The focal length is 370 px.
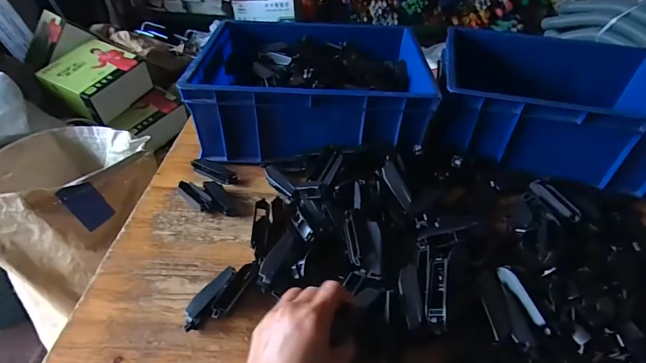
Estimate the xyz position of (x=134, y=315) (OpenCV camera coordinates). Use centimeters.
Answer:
(-18.7, 13.3, 36.8)

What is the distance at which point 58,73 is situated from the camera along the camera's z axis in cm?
120.3

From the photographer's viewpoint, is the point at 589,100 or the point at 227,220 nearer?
the point at 227,220

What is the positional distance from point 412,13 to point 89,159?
1492mm

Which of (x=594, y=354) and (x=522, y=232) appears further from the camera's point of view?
(x=522, y=232)

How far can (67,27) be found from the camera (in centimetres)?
128.5

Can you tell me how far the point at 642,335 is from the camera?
33.7 centimetres

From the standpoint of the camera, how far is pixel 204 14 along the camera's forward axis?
6.223 feet

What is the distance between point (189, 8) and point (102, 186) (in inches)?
60.31

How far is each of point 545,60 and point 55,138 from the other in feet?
3.56

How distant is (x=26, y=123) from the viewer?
1042mm

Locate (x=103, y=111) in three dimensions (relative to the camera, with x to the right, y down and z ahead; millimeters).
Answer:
(-706, -225, 1197)

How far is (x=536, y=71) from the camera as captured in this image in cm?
72.6

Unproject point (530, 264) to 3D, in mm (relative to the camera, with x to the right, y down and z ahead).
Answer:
(227, 91, 406)

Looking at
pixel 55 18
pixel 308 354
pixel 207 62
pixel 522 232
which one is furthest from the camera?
pixel 55 18

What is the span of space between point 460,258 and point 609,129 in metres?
0.29

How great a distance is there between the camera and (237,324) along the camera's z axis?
1.209 feet

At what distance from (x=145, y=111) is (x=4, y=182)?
569mm

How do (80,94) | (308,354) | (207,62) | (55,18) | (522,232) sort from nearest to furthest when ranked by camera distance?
(308,354)
(522,232)
(207,62)
(80,94)
(55,18)

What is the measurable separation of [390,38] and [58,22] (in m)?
1.25

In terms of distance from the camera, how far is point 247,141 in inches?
20.82

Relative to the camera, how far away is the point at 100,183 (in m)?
0.65

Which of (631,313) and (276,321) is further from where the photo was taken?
(631,313)
